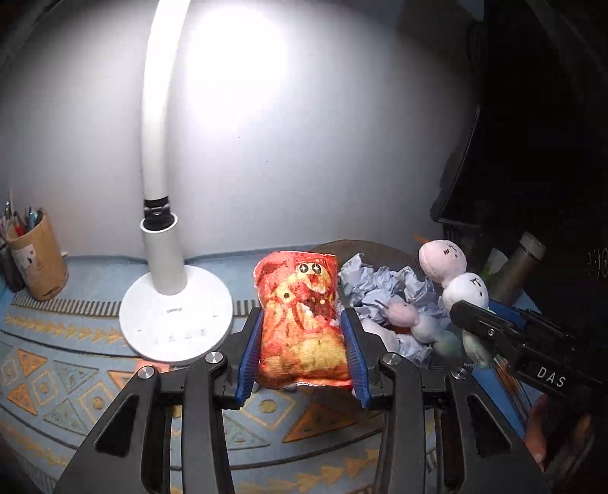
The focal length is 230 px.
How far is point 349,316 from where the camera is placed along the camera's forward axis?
0.375 ft

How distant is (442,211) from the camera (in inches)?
11.10

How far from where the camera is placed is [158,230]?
0.723 ft

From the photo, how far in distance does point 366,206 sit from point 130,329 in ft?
1.300

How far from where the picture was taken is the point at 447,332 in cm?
23.5

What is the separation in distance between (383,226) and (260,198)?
233mm

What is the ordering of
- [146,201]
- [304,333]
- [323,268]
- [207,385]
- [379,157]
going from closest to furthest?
[207,385]
[304,333]
[323,268]
[146,201]
[379,157]

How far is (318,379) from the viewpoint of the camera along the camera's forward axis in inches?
4.11

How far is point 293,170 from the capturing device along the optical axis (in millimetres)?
309

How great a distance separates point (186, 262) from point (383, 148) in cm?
35.8

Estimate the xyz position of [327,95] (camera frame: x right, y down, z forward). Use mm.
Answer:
(34, -205, 251)

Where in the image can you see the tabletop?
(76,380)

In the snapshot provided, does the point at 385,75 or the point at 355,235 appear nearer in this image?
the point at 385,75

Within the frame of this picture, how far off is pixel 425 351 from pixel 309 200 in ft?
0.858

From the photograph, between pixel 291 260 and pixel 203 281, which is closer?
pixel 291 260

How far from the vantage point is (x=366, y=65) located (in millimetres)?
230

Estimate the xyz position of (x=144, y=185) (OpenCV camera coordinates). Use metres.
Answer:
(-0.163, -0.071, 0.195)

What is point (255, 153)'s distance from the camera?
28.0 cm
